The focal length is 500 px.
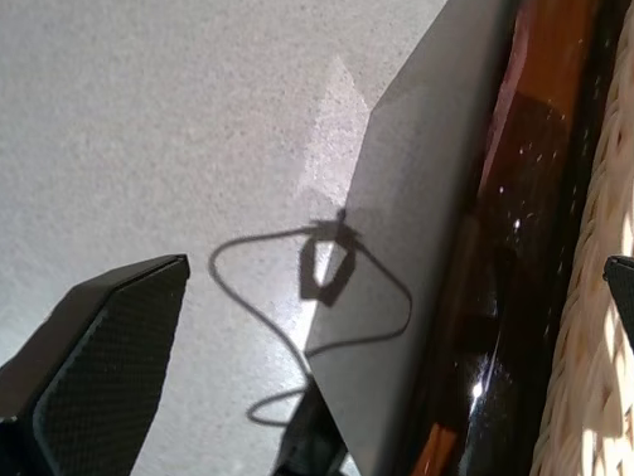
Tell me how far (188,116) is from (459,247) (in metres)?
0.458

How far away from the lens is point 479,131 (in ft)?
0.640

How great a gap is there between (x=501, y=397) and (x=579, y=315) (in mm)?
38

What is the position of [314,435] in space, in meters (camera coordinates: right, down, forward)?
(-0.002, 0.203, 0.514)

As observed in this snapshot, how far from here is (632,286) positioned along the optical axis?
0.093 m

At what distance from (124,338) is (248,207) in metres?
0.475

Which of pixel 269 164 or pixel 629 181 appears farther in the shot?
pixel 269 164

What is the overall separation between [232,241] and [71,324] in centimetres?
48.0

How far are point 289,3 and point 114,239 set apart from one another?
34.1 cm

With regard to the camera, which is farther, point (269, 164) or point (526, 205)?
point (269, 164)

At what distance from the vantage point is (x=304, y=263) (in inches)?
21.60

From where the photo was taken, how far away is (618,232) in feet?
0.459

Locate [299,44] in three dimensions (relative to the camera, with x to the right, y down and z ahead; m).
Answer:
(-0.020, -0.226, 0.571)

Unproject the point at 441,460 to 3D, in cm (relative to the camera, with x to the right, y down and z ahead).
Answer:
(4.4, 7.8, 17.3)

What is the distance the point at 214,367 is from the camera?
54.5cm

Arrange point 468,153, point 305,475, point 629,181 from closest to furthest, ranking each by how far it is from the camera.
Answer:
point 629,181 < point 468,153 < point 305,475

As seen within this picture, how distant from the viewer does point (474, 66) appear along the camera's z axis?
220 millimetres

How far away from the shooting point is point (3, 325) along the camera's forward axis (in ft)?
1.843

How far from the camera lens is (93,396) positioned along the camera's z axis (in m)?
0.078

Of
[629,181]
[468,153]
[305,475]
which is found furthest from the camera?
[305,475]

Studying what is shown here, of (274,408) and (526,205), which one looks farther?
(274,408)

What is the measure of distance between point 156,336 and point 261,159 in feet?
1.563

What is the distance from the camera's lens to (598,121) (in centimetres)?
17.0
